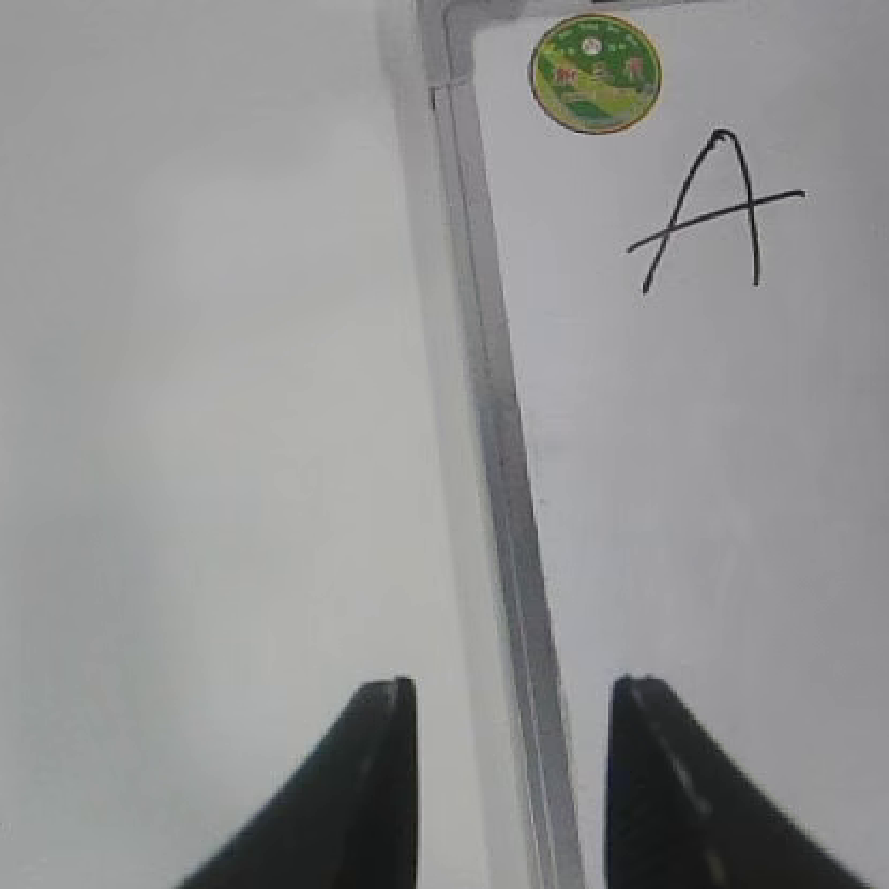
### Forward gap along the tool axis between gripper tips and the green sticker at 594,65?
0.38 m

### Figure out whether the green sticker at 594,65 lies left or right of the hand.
Right

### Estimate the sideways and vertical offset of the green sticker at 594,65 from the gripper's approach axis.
Right by 0.04 m; up by 0.08 m

